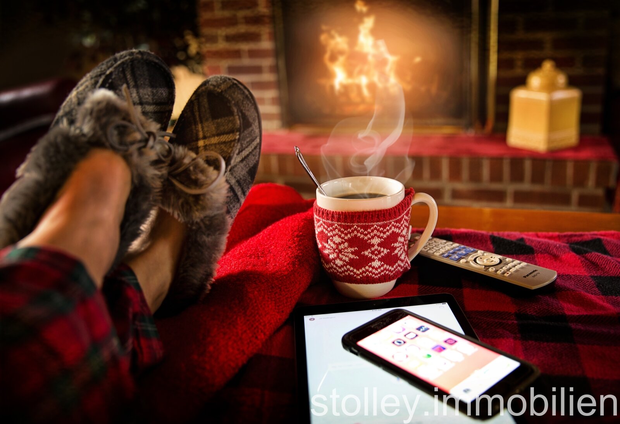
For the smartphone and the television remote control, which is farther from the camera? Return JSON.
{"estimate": "television remote control"}
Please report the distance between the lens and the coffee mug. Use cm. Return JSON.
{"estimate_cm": 62.0}
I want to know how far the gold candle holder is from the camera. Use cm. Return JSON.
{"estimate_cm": 140.8}
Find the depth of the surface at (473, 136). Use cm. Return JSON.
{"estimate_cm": 162.5}
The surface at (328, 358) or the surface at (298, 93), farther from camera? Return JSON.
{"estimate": "surface at (298, 93)"}
